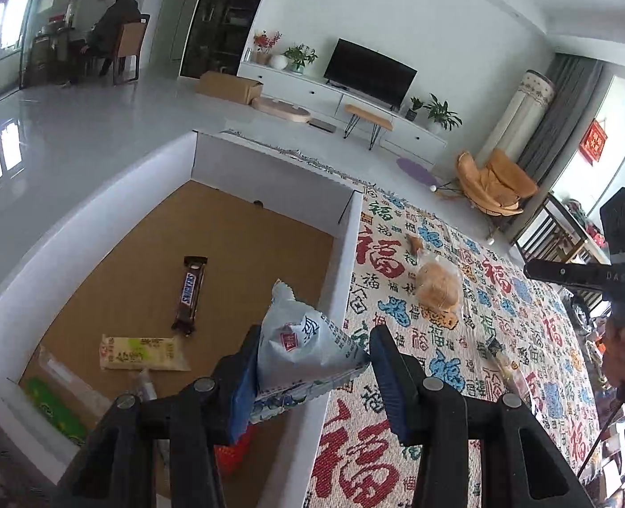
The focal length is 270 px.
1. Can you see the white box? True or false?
True
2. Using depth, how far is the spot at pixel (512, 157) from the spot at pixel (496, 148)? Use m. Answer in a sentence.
A string stretched from the spot at pixel (512, 157) to the spot at pixel (496, 148) would measure 0.24 m.
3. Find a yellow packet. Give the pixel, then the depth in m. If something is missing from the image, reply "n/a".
(142, 353), 0.24 m
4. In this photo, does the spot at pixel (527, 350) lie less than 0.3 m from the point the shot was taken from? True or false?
False
